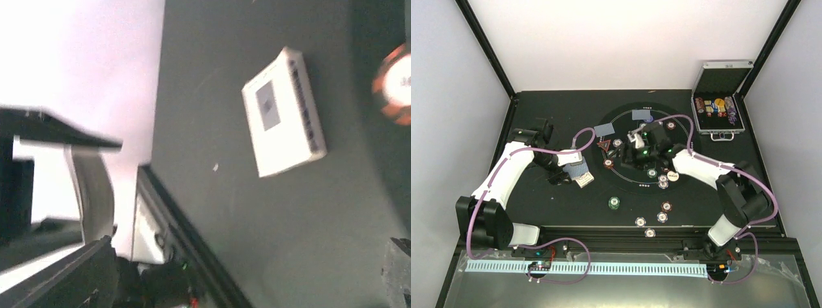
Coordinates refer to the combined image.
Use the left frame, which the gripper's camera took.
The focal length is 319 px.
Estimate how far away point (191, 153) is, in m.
0.463
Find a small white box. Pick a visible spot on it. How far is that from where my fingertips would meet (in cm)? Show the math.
Where the fingertips would meet: at (250, 255), depth ≈ 9.6 cm
Small white box: at (283, 111), depth ≈ 26.1 cm
Ahead = object depth - fingertip depth = 26.1 - 9.6 = 16.5 cm
Right of the fingertips ≈ 3.2 cm
Down from the fingertips ≈ -6.0 cm
Straight-line distance = sqrt(ahead^2 + right^2 + down^2) = sqrt(16.5^2 + 3.2^2 + (-6.0)^2) = 17.8 cm
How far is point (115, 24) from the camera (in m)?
0.581
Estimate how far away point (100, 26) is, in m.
0.570
